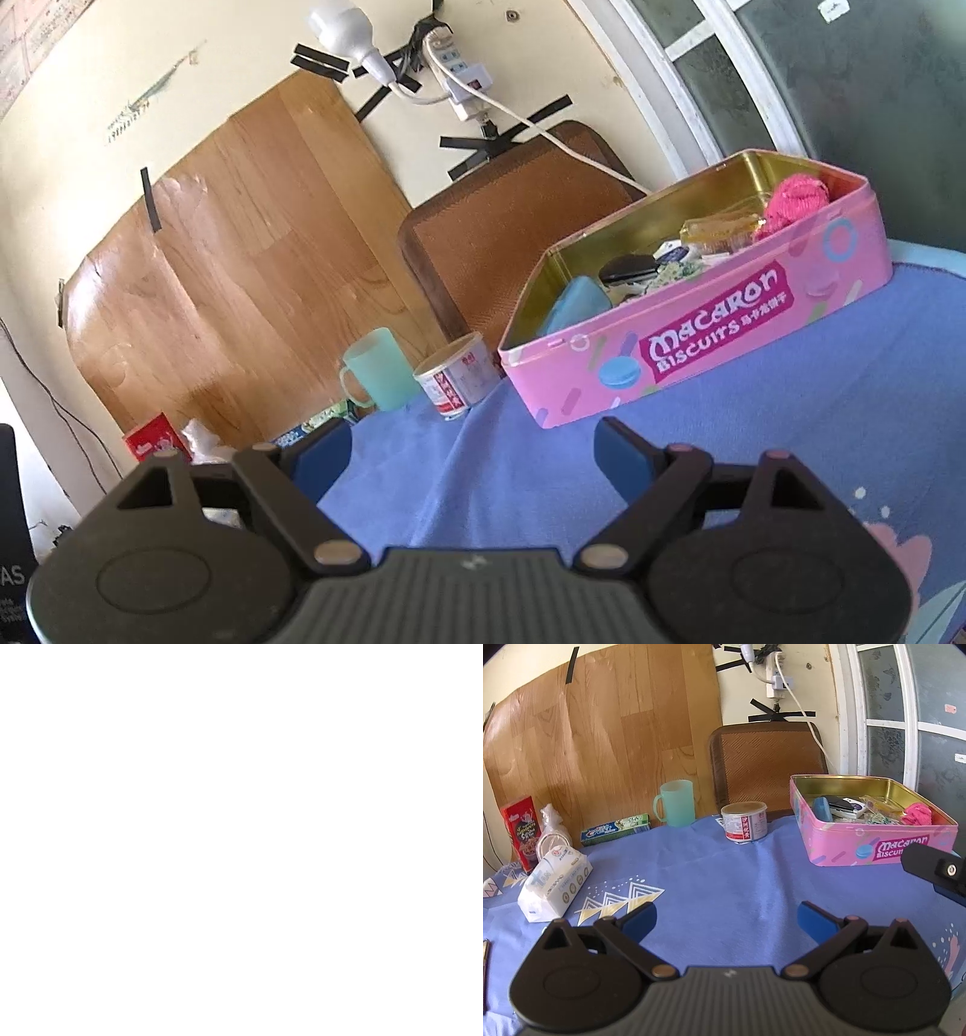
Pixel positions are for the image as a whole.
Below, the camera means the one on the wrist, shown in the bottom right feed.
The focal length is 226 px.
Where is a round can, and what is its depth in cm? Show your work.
Position in the image: (744, 822)
Edge pixels: (724, 825), (766, 818)
Size in the image = √((766 - 724)² + (825 - 818)²) = 43 px
Real size ≈ 8.0 cm
Depth = focal length × real size / size in the image = 226 × 8.0 / 43 = 42.0 cm
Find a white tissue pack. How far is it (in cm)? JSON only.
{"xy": [554, 883], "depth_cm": 27.0}
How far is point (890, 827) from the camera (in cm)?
26.4
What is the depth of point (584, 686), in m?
0.383
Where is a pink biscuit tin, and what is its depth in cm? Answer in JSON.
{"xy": [876, 843], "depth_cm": 28.2}
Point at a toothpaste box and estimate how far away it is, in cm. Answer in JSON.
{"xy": [616, 830], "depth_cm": 52.6}
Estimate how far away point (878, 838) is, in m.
0.277
